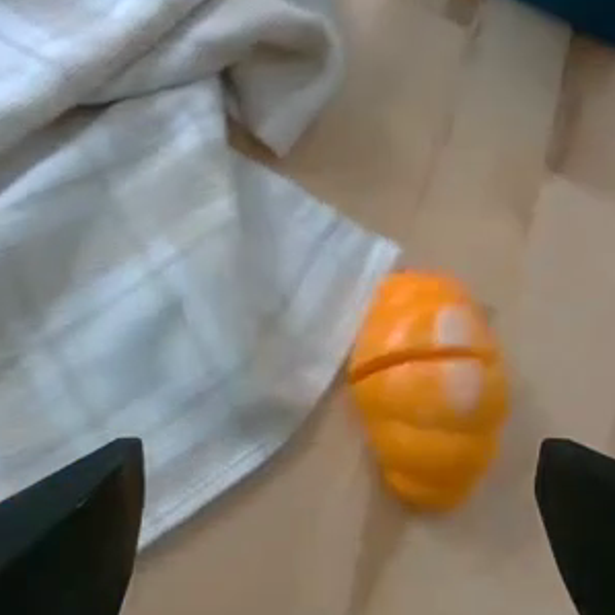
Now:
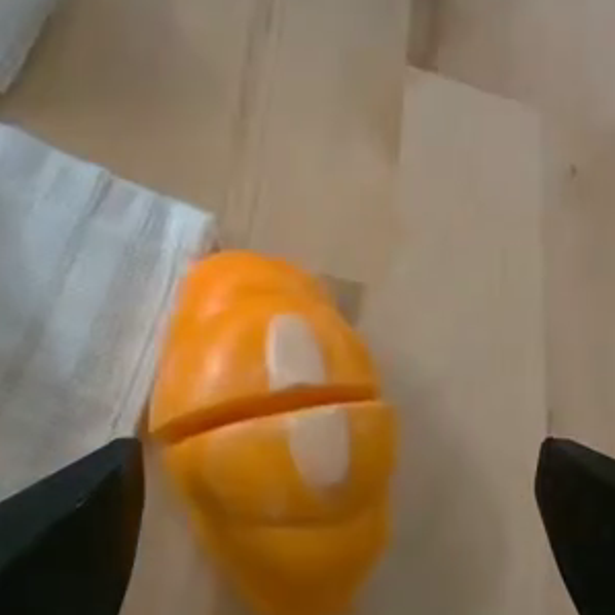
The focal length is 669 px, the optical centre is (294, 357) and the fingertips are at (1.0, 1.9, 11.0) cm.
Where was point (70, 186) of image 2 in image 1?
[315, 218]
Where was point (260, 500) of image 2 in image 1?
[417, 412]
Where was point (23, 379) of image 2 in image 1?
[277, 327]
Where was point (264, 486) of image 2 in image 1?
[422, 403]
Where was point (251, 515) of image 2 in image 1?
[410, 421]
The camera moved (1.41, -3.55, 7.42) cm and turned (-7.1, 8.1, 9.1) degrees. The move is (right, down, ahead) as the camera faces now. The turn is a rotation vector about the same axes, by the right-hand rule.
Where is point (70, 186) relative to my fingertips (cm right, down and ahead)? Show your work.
Same point in image 1: (315, 218)
Lens distortion: small
With the camera's turn undone = (315, 218) rotated by (7.1, -8.1, -9.1) degrees = (189, 133)
Disparity in x = 189 - 70 = 119 px
Pixels from centre = 189 - 294 = -105 px
Depth = (focal length * move right - pixels from centre * move ahead) / disparity = (669 * 1.41 - (-105) * 7.42) / 119 = (943.29 - (-779.1)) / 119 = 1722.39 / 119 = 14.5 cm
Right of the camera = (x - centre x) * depth / focal length = (70 - 294) * 14.5 / 669 = -4.9 cm
Down from the camera = (y - centre y) * depth / focal length = (186 - 357) * 14.5 / 669 = -3.7 cm
From the fingertips = (right, down, depth) - fingertips = (-4.9, -3.7, 14.5) - (1.0, 1.9, 11.0) = (-5.9, -5.6, 3.5) cm
Would closing now pinch that exact spot? no
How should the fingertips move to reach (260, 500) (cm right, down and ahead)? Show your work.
Same point in image 1: (417, 412)
Lens distortion: small
With the camera's turn undone = (417, 412) rotated by (7.1, -8.1, -9.1) degrees = (322, 317)
Disparity in y = 317 - 500 = -183 px
Pixels from centre = 317 - 357 = -40 px
Depth = (focal length * move down - pixels from centre * move ahead) / disparity = (669 * (-3.55) - (-40) * 7.42) / (-183) = (-2374.95 - (-296.8)) / (-183) = -2078.15 / (-183) = 11.4 cm
Right of the camera = (x - centre x) * depth / focal length = (260 - 294) * 11.4 / 669 = -0.6 cm
Down from the camera = (y - centre y) * depth / focal length = (500 - 357) * 11.4 / 669 = 2.4 cm
From the fingertips = (right, down, depth) - fingertips = (-0.6, 2.4, 11.4) - (1.0, 1.9, 11.0) = (-1.6, 0.5, 0.4) cm
Would closing now pinch that exact spot? yes
